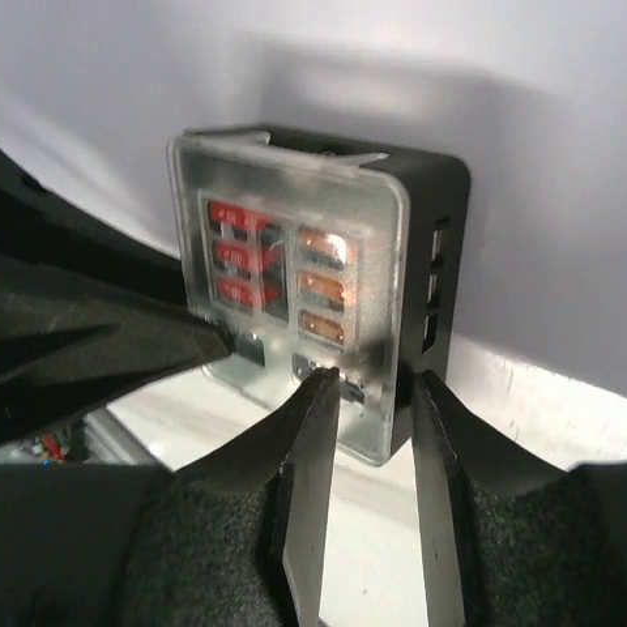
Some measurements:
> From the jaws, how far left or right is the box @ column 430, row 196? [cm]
1.7cm to the right.
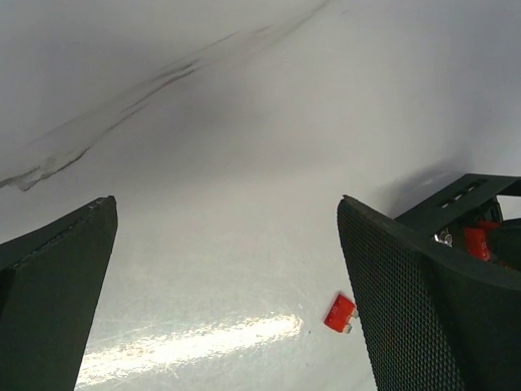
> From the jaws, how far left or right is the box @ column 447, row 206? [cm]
13.7cm to the right.
